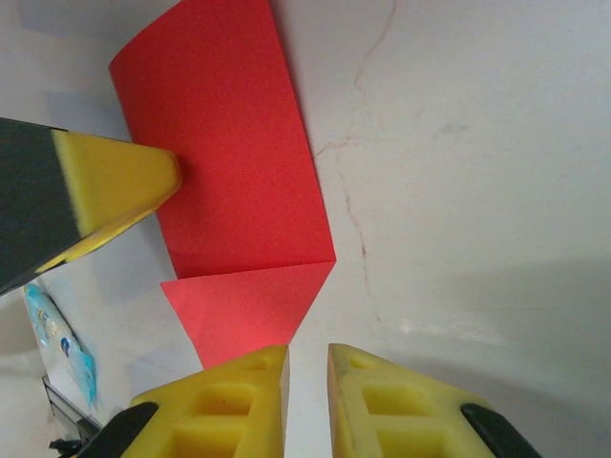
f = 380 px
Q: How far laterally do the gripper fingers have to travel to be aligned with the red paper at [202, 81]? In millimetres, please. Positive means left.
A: +42
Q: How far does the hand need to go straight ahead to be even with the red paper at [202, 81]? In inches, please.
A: 3.5
